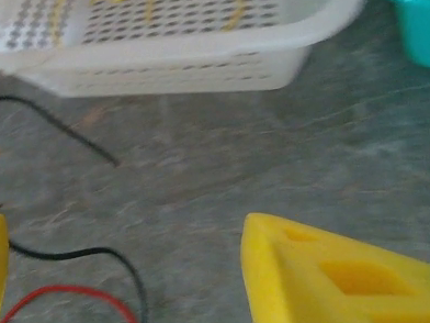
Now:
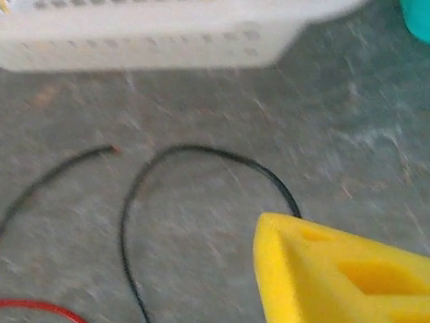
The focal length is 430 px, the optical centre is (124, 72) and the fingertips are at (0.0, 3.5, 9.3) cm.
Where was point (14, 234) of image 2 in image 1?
[66, 232]
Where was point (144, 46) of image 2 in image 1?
[174, 73]
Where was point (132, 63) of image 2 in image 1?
[165, 88]
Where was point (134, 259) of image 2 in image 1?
[163, 254]
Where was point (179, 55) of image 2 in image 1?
[204, 81]
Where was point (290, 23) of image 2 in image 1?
[293, 50]
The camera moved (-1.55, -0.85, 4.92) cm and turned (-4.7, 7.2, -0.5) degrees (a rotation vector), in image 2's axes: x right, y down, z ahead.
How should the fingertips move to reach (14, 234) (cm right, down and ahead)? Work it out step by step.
Match in image 1: (66, 232)
Lens distortion: small
With the camera's turn undone = (66, 232) rotated by (4.7, -7.2, 0.5) degrees = (11, 196)
Shift in y = 196 − 234 = -38 px
Pixels from centre = 196 − 72 = 124 px
Depth = (focal length × move down − pixels from centre × move ahead) / shift = (430 × (-0.85) − 124 × 4.92) / (-38) = (-365.5 − 610.08) / (-38) = -975.58 / (-38) = 25.7 cm
Right of the camera = (x − centre x) × depth / focal length = (14 − 124) × 25.7 / 430 = -6.6 cm
Down from the camera = (y − centre y) × depth / focal length = (234 − 72) × 25.7 / 430 = 9.7 cm
Offset = (right, down, depth) − fingertips = (-6.6, 9.7, 25.7) − (0.0, 3.5, 9.3) = (-6.6, 6.2, 16.4) cm
Is that point where the fingertips would close? no
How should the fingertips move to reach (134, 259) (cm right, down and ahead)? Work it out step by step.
Match in image 1: (163, 254)
Lens distortion: small
With the camera's turn undone = (163, 254) rotated by (4.7, -7.2, 0.5) degrees = (107, 213)
Shift in y = 213 − 259 = -46 px
Pixels from centre = 213 − 72 = 141 px
Depth = (focal length × move down − pixels from centre × move ahead) / shift = (430 × (-0.85) − 141 × 4.92) / (-46) = (-365.5 − 693.72) / (-46) = -1059.22 / (-46) = 23.0 cm
Right of the camera = (x − centre x) × depth / focal length = (134 − 124) × 23.0 / 430 = 0.5 cm
Down from the camera = (y − centre y) × depth / focal length = (259 − 72) × 23.0 / 430 = 10.0 cm
Offset = (right, down, depth) − fingertips = (0.5, 10.0, 23.0) − (0.0, 3.5, 9.3) = (0.5, 6.5, 13.7) cm
Is that point where the fingertips would close? no
